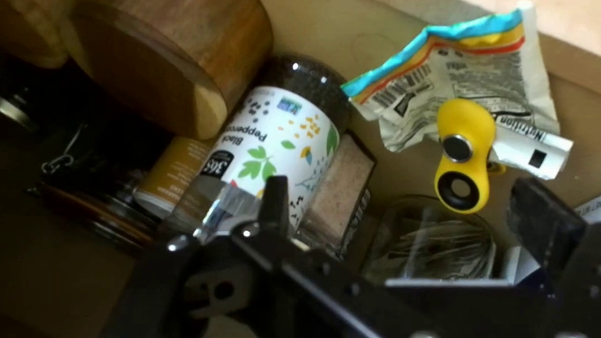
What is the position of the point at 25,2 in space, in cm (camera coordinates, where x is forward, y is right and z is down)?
(20.4, -13.2, -8.0)

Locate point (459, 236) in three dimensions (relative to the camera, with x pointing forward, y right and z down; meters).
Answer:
(0.342, 0.134, 0.057)

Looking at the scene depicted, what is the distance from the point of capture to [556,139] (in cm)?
19.2

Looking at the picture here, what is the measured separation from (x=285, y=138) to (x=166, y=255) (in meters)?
0.13

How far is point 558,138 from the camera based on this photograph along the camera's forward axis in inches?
7.55

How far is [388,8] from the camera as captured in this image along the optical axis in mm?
186

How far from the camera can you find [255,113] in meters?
0.23

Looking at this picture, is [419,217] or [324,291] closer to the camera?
[324,291]

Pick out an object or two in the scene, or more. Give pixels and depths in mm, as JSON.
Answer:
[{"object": "pepper jar", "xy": [277, 144], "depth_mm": 223}]

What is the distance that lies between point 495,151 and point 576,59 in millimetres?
60

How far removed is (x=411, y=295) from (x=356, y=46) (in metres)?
0.16

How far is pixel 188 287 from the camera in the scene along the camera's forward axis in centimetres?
10.3

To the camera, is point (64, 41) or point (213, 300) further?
point (64, 41)

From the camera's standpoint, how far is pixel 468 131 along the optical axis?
0.21 meters

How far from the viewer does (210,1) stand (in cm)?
20.7

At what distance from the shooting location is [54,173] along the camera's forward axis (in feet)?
1.08

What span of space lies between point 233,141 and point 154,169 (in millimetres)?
71

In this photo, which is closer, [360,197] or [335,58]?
[335,58]
